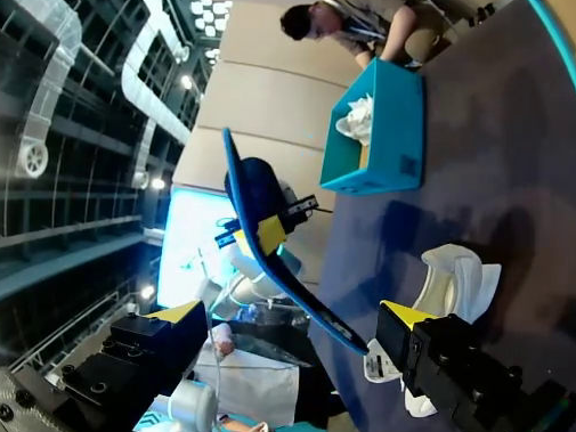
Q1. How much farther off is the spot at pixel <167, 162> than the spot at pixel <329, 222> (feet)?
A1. around 13 feet

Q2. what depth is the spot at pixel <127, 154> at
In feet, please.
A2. around 16 feet

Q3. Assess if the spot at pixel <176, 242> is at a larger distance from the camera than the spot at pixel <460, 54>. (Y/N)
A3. Y

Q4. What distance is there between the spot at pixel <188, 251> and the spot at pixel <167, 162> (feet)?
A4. around 18 feet

